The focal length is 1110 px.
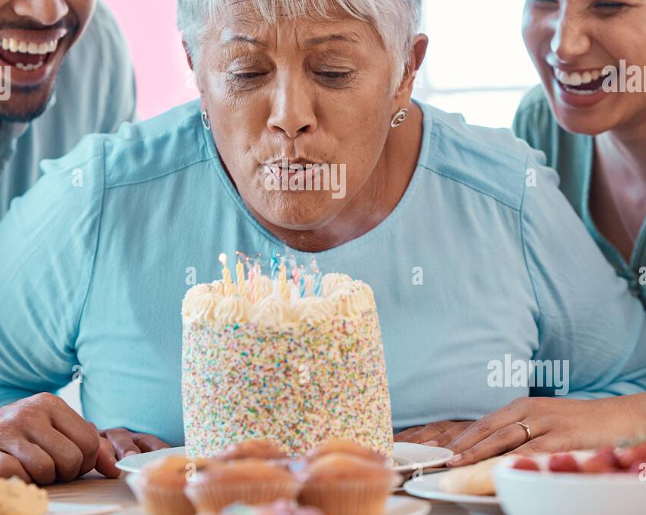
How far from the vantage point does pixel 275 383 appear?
1122 mm

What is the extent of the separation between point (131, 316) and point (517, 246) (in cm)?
58

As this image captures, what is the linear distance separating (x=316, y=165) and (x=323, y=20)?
0.60ft

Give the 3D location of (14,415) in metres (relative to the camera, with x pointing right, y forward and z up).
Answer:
(-0.35, 1.25, -0.18)

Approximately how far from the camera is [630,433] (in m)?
1.39

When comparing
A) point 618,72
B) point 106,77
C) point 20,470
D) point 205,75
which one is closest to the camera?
point 20,470

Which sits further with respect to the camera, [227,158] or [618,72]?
[618,72]

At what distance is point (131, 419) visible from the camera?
1.56 metres

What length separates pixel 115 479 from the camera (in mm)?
1311

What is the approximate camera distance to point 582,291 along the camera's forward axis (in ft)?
5.50

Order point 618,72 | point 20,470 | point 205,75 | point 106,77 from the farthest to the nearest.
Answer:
point 106,77 > point 618,72 > point 205,75 > point 20,470

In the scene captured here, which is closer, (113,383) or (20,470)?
(20,470)

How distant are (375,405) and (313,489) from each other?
12.3 inches

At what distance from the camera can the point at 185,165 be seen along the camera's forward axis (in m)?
1.63

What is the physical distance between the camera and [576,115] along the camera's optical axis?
1.93 m

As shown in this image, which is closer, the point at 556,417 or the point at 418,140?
the point at 556,417

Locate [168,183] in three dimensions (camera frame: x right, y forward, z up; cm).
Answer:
(-23, 162, 11)

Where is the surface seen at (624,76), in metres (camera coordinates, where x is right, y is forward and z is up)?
(0.51, 1.88, 0.31)

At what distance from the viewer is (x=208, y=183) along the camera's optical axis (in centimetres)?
161

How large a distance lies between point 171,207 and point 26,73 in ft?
1.91

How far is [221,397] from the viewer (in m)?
1.14

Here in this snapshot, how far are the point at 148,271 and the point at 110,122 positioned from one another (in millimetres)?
793

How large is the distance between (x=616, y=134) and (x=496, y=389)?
1.99ft
